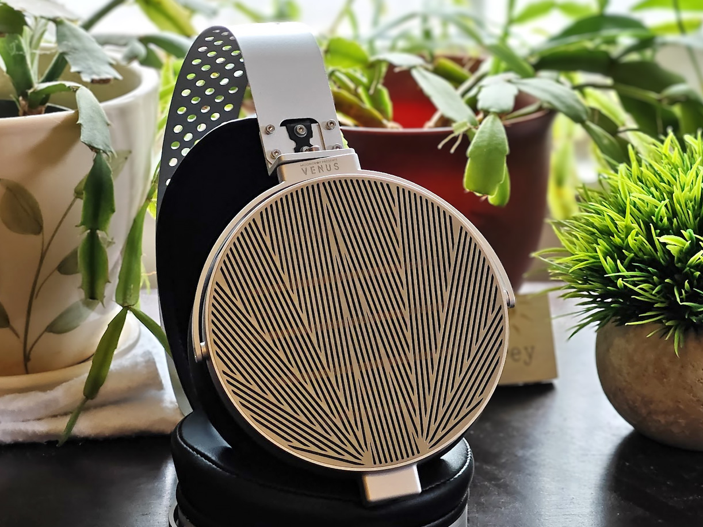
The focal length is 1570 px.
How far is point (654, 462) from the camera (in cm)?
66.5
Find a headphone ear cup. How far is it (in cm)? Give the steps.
Position in the image: (304, 499)
Edges: (178, 484), (459, 515)
Apparent size = sqrt((459 - 178)^2 + (515 - 484)^2) = 283 px
Real size: about 10.2 cm
Distance = focal length * real size / apparent size = 1570 * 10.2 / 283 = 56.6 cm
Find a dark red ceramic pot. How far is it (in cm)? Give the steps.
Position in the image: (451, 167)
Edges: (345, 127), (543, 218)
Apparent size = sqrt((543 - 345)^2 + (218 - 127)^2) = 218 px
Real size: about 10.4 cm
Distance = focal length * real size / apparent size = 1570 * 10.4 / 218 = 74.9 cm
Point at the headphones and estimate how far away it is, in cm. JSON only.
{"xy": [312, 333], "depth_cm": 55.4}
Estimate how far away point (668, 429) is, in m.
0.66
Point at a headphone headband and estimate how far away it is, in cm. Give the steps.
Position in the image: (271, 88)
Edges: (171, 106), (326, 80)
Apparent size = sqrt((326 - 171)^2 + (106 - 80)^2) = 157 px
Real size: about 5.7 cm
Distance = focal length * real size / apparent size = 1570 * 5.7 / 157 = 57.0 cm
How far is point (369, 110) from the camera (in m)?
0.75
